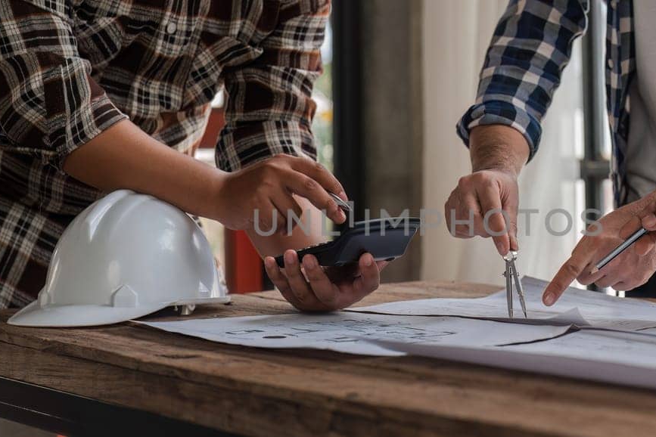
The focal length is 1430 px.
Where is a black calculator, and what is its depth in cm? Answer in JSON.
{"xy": [365, 243], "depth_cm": 182.5}
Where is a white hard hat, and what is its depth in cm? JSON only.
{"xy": [125, 265], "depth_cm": 180.0}
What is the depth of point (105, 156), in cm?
187.8
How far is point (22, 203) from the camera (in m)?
2.089
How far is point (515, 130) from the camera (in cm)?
216.1
